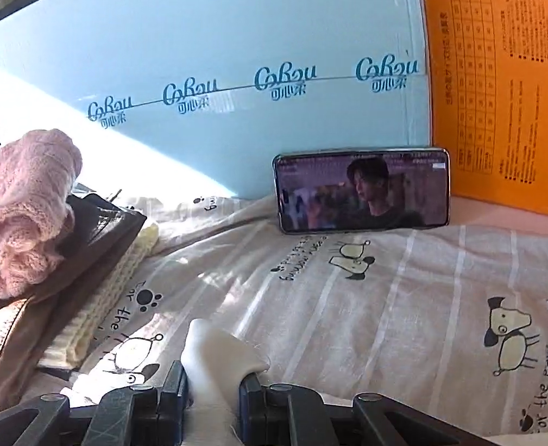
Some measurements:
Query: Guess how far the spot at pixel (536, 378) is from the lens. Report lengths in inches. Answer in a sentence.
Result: From where the picture was taken, the spot at pixel (536, 378) is about 7.7 in away.
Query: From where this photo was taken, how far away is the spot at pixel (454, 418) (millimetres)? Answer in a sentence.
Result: The camera is separated from the spot at pixel (454, 418) by 189 mm.
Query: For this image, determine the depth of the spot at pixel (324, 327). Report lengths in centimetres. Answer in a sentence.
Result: The range from the camera to the spot at pixel (324, 327) is 25.8 cm.
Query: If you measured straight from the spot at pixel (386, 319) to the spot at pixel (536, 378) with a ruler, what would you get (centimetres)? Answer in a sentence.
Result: The straight-line distance between the spot at pixel (386, 319) and the spot at pixel (536, 378) is 11.0 cm.
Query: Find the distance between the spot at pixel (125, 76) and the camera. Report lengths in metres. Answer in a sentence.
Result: The camera is separated from the spot at pixel (125, 76) by 0.346 m.
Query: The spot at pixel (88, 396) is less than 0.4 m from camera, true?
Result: Yep.
